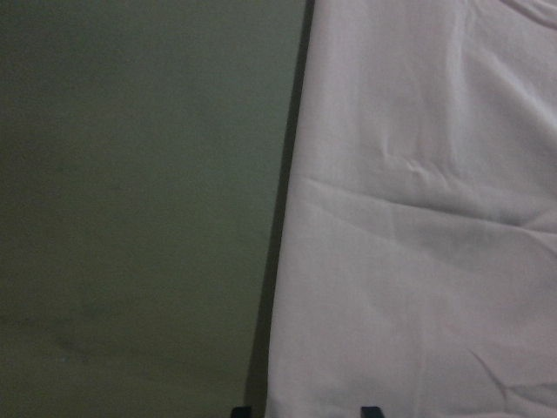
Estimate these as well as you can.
which is nearer, the spot at (148,312) or the spot at (533,283)
Answer in a sentence.
Answer: The closer one is the spot at (148,312).
The spot at (306,170) is less than 9 centimeters from camera, true? Write 1 for yes and 0 for no.
Answer: 0
How far is the spot at (472,127) to the spot at (306,170) (centimeters)? A rough figure will do. Tell me briefly.
Answer: Best guess: 9 centimeters.
How far away from the viewer does the spot at (238,346) sit (centimeters)? A rough figure will do. Answer in a sentence.
Answer: The spot at (238,346) sits about 17 centimeters away.
Can you tell if the spot at (472,127) is more than 10 centimeters away from the camera? Write 1 for yes and 0 for no.
Answer: 1
Tell me the distance from the viewpoint to the spot at (184,319). Answer in centimeters. A rough figure will do. Tell me briefly.
Answer: 16 centimeters, roughly.
Give the depth of the spot at (313,85) relative to the camera. Answer in centimeters. A rough figure will do. Tell me briefly.
Answer: Depth: 19 centimeters.
